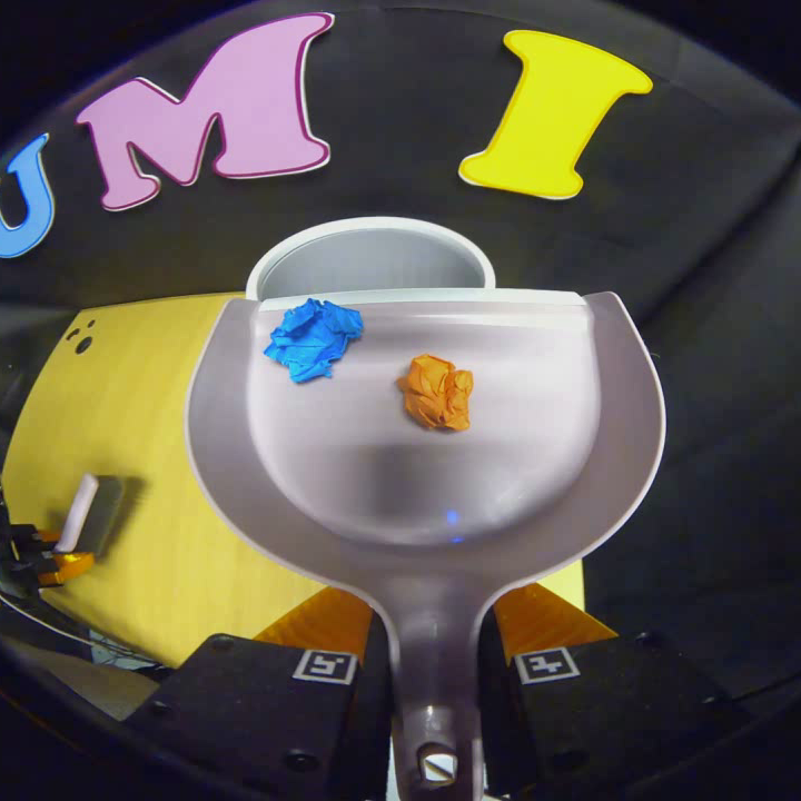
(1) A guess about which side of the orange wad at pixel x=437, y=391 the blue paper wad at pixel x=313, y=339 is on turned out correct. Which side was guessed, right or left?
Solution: Left
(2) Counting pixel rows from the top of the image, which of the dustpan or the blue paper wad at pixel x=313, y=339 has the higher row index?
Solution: The dustpan
